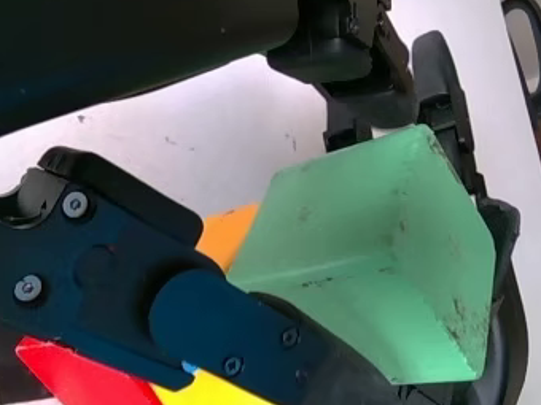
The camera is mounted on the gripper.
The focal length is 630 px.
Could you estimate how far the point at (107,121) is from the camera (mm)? approx. 243 mm
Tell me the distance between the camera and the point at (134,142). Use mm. approx. 252 mm
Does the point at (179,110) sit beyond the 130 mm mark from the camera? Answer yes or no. yes
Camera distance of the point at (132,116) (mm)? approx. 254 mm
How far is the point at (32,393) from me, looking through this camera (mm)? approx. 204 mm
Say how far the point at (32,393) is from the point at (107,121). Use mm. approx. 103 mm
